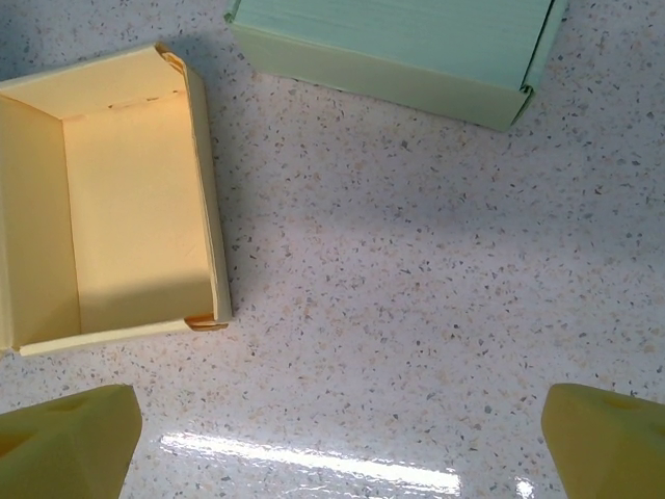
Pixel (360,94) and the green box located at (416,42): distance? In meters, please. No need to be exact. 0.05
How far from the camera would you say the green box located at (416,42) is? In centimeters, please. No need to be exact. 18
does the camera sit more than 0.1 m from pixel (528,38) yes
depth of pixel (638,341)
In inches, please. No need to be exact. 8
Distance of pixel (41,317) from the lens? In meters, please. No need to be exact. 0.23
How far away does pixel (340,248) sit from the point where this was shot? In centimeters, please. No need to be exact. 22
